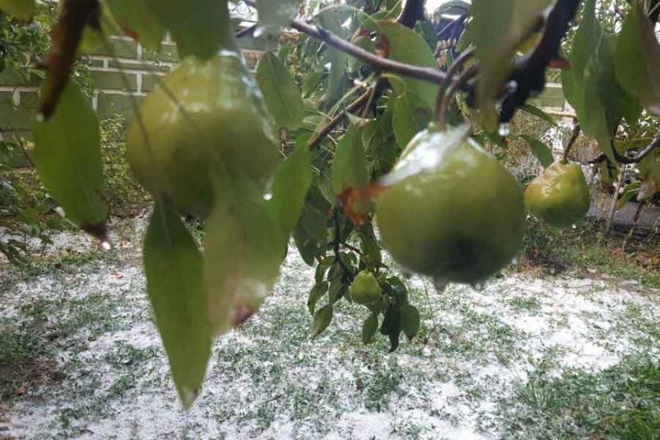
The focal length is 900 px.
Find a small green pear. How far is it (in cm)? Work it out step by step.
Location: (559, 195)
Opposite edges: (536, 216), (582, 172)
Size in the image = sqrt((582 - 536)**2 + (216 - 172)**2) = 64 px
Physical size ~ 5.0 cm
Distance = focal length * physical size / size in the image = 900 * 5.0 / 64 = 70.3 cm
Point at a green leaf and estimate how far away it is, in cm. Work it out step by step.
Location: (178, 298)
Opposite edges: (161, 203), (194, 399)
Size in the image = sqrt((194 - 161)**2 + (399 - 203)**2) = 199 px
Physical size ~ 10.2 cm
Distance = focal length * physical size / size in the image = 900 * 10.2 / 199 = 46.1 cm
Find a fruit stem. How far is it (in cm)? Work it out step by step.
Location: (571, 140)
Opposite edges: (563, 163), (577, 118)
Size in the image = sqrt((577 - 563)**2 + (163 - 118)**2) = 47 px
Physical size ~ 3.7 cm
Distance = focal length * physical size / size in the image = 900 * 3.7 / 47 = 70.9 cm
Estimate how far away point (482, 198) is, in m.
0.45
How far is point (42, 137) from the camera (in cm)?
46.5
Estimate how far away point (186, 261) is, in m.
0.46
